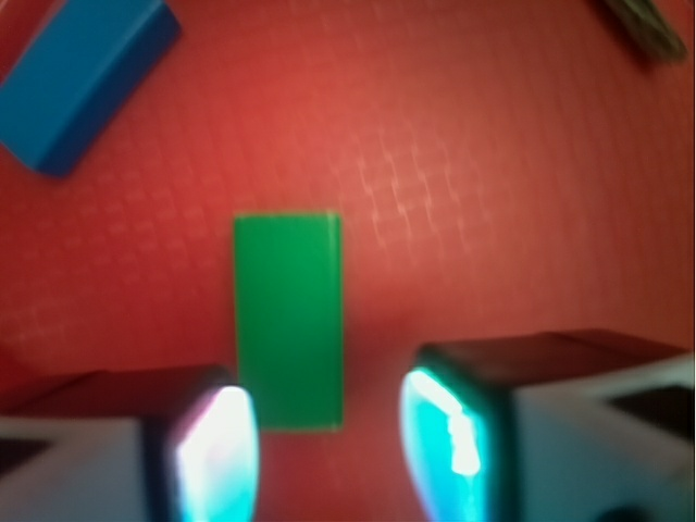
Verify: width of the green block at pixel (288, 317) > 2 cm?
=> yes
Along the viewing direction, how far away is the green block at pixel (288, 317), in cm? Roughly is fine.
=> About 10 cm from the camera.
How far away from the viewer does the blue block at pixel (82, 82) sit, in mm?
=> It's roughly 98 mm from the lens.
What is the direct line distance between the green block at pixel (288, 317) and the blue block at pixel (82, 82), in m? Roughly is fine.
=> Just about 0.09 m.
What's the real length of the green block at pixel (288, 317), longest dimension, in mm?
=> Around 64 mm long.
